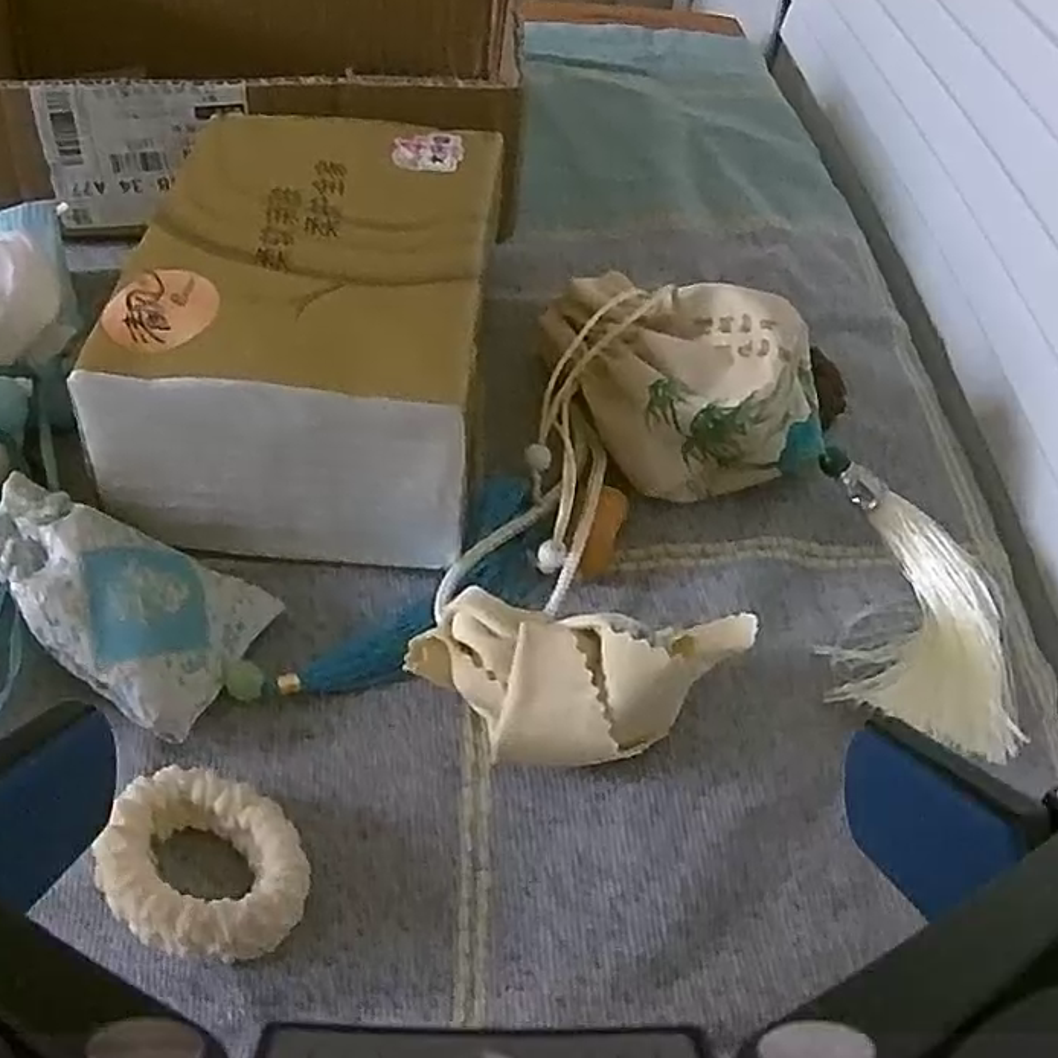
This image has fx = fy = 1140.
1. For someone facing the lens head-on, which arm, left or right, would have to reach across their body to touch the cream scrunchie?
left
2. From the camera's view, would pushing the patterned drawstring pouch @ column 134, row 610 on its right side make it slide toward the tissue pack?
no
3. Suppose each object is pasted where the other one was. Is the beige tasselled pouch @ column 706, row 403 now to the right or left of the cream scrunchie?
left
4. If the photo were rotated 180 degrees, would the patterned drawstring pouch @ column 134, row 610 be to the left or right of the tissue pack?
right
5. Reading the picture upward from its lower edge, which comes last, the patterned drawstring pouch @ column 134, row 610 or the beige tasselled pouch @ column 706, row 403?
the beige tasselled pouch
